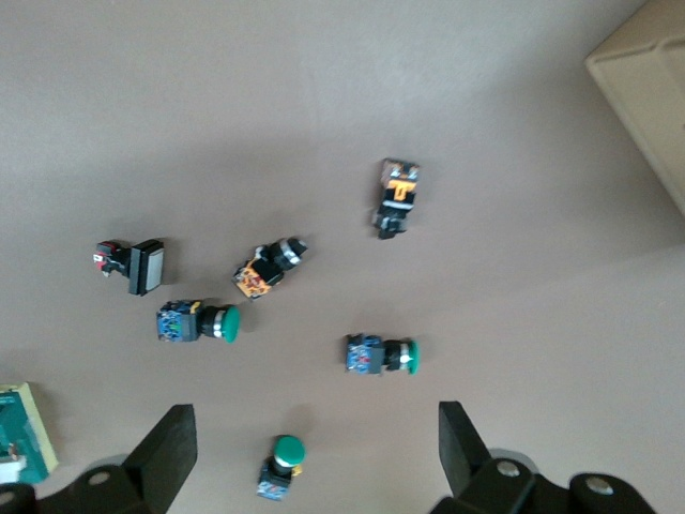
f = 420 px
- What is the Euclidean distance between the load switch at (21, 434) and point (558, 368) in millimetres?
- Approximately 619 millimetres
- How far is point (626, 463) located from point (653, 208) in millimetres?
- Approximately 350 millimetres
- Find the depth of point (500, 222). (Unit: millimetres)
- Approximately 432 millimetres
